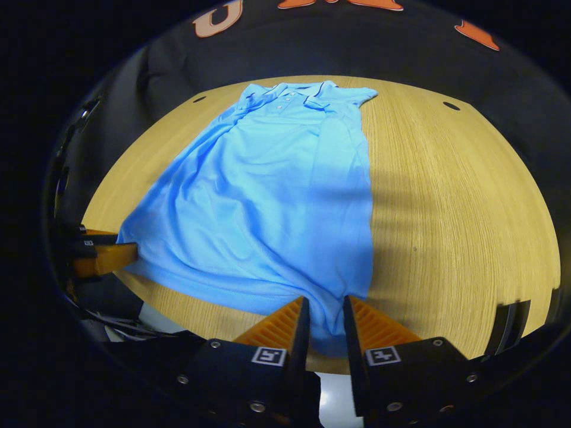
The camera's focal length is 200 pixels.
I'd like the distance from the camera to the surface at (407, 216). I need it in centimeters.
14.8 cm
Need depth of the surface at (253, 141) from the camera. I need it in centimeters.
24.9 cm
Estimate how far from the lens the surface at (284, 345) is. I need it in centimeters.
7.4 cm
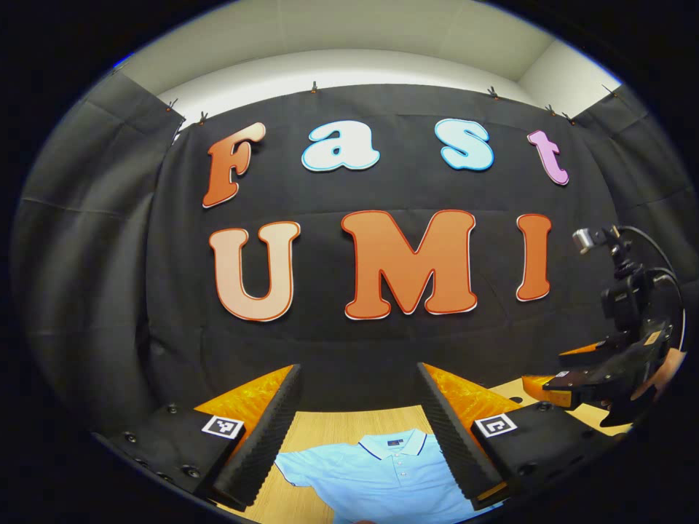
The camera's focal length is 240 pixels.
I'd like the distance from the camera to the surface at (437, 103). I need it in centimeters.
66.6 cm
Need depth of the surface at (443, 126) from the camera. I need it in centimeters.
65.4 cm
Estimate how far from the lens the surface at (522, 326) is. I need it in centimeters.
59.9 cm
